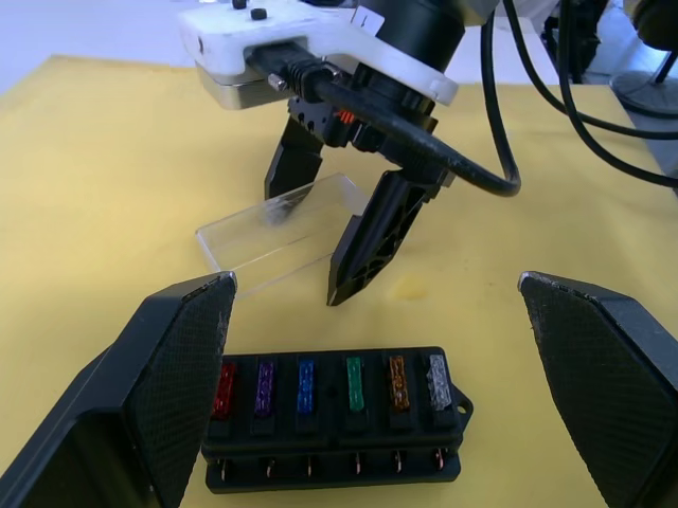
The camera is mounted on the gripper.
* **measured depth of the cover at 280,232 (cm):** 25
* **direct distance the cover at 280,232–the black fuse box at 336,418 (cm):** 13
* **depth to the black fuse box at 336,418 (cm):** 15
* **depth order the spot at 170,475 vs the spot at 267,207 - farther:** spot at 267,207
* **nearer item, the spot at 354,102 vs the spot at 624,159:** spot at 354,102
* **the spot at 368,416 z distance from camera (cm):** 15
